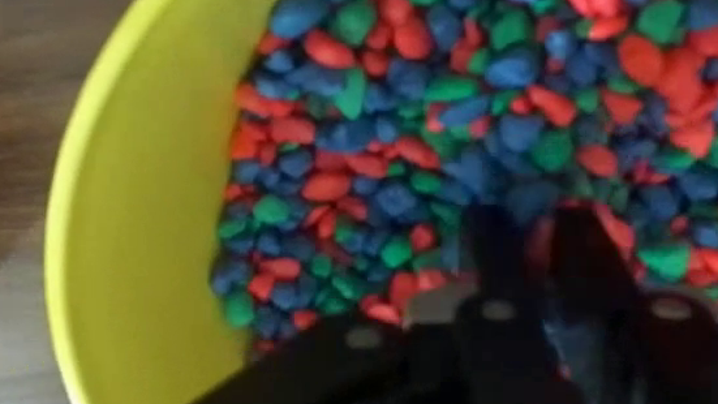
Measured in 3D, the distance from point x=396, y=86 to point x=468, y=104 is 0.5 inches.
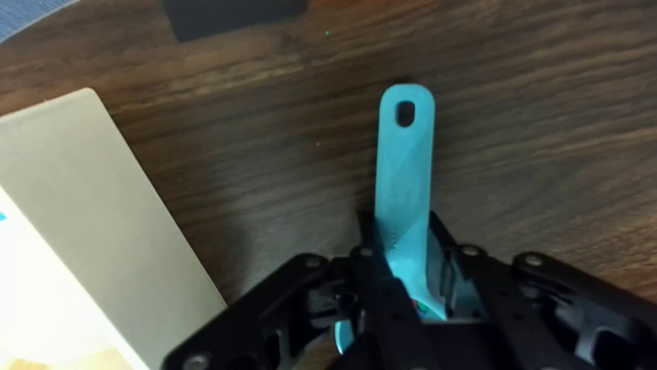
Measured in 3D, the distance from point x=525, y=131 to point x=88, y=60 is 7.0 inches.
